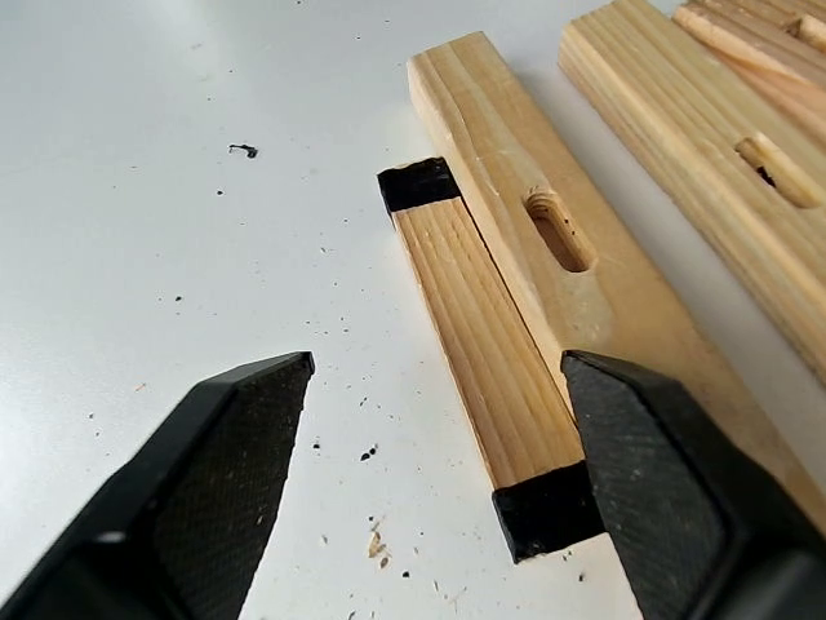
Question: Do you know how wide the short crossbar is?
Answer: Approximately 2.6 cm.

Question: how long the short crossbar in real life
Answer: 13.5 cm, roughly.

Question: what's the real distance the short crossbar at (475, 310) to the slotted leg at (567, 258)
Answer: Roughly 3.2 cm in a straight line.

